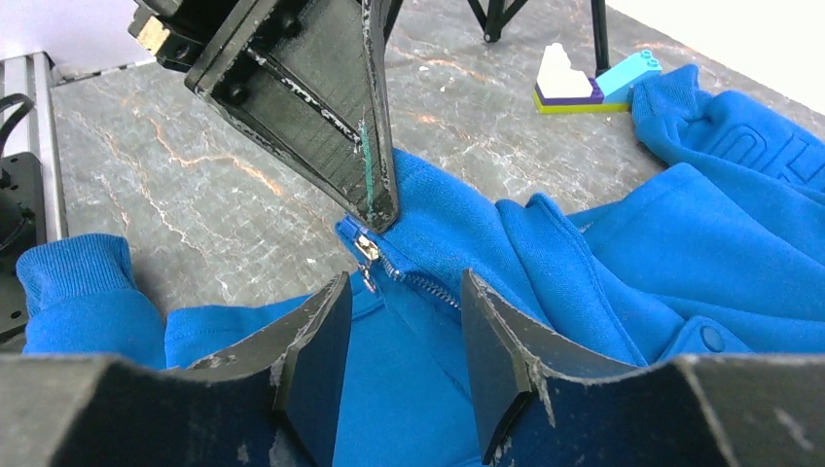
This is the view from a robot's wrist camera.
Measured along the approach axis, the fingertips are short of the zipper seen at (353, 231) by 3.1 centimeters.
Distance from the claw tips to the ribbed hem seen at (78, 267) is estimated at 23.9 centimeters.
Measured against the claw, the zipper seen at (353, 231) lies left.
